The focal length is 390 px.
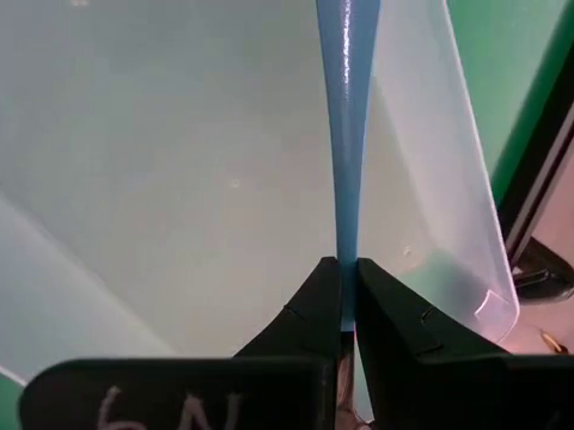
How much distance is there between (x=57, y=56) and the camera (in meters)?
0.157

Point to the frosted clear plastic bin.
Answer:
(153, 179)

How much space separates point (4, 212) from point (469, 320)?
0.244 m

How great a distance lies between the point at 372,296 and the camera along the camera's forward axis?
81 millimetres

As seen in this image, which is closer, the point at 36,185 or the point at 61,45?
the point at 61,45

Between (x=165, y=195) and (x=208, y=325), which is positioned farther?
(x=208, y=325)

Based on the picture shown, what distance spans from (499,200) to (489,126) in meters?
0.055

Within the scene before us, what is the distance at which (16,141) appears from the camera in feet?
0.550

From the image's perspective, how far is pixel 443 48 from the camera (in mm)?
193

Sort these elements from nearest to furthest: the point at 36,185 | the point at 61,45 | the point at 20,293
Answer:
1. the point at 61,45
2. the point at 36,185
3. the point at 20,293

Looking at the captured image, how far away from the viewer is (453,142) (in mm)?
219

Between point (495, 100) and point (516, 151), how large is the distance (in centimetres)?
4.0

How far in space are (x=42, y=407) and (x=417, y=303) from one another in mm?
62

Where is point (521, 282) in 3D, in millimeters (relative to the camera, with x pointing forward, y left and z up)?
(254, -161, -46)

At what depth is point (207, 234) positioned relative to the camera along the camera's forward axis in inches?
8.17

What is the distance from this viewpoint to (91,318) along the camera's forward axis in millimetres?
210

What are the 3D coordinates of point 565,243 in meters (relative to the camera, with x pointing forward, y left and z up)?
(1.609, -1.223, -0.124)

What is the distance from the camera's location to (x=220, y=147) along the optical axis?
0.619ft
